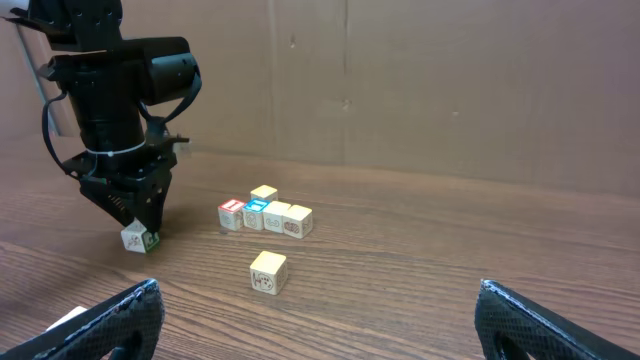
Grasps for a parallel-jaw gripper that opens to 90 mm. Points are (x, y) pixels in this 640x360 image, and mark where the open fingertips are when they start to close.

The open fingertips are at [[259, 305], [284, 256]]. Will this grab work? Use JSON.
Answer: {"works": true}

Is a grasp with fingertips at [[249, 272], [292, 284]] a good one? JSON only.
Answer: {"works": true}

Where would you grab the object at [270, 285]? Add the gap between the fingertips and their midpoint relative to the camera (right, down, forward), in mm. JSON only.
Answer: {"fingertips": [[231, 281], [308, 272]], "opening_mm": 84, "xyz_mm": [-52, 109, 357]}

